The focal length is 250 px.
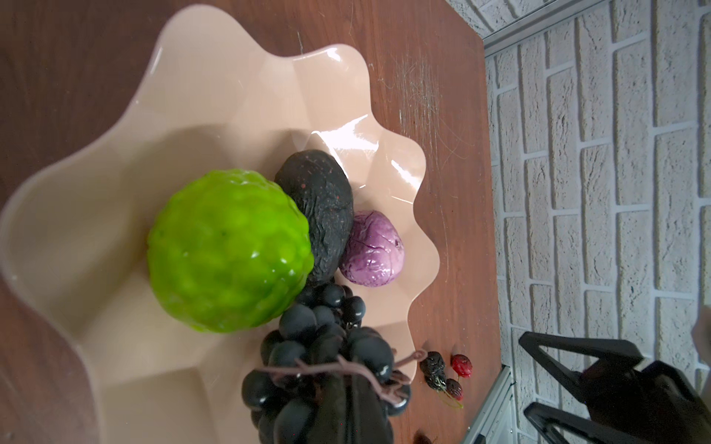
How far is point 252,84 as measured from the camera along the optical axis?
143 mm

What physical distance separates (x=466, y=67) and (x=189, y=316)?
0.563 meters

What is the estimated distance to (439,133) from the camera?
392mm

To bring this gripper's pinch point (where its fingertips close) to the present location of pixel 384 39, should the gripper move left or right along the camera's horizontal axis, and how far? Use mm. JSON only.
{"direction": "right", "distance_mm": 41}

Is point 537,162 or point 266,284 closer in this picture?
point 266,284

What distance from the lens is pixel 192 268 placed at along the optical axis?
9.4 centimetres

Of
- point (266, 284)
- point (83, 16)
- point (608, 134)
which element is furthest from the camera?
point (608, 134)

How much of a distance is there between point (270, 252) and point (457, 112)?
1.473 feet

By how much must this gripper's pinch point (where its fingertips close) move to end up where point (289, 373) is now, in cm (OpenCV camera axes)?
(-2.2, -0.1, -0.2)

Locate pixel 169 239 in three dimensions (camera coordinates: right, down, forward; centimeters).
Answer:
(-7.0, 0.4, 9.6)

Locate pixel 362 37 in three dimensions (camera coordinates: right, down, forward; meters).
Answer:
(0.013, -0.192, 0.269)

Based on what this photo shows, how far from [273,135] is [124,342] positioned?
13.4 centimetres

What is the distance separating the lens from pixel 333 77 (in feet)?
0.623

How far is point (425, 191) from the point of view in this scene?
0.362 m

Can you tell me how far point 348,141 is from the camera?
222 millimetres

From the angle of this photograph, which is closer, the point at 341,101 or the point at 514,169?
the point at 341,101

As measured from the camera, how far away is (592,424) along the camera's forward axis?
0.538 ft

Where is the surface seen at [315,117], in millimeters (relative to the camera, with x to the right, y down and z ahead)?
(-28, -82, 196)

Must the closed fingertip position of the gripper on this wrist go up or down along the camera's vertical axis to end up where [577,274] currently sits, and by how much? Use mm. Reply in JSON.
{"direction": "down", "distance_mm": 41}

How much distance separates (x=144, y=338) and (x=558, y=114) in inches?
28.56

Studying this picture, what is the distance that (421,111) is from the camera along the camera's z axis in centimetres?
35.4

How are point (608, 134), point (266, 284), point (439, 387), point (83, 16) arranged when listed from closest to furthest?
point (266, 284), point (83, 16), point (439, 387), point (608, 134)

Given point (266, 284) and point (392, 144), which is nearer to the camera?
point (266, 284)

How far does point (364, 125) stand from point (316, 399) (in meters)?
0.200

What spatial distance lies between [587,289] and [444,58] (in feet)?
1.754

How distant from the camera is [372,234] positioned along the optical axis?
0.596 feet

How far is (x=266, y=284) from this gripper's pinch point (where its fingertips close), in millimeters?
46
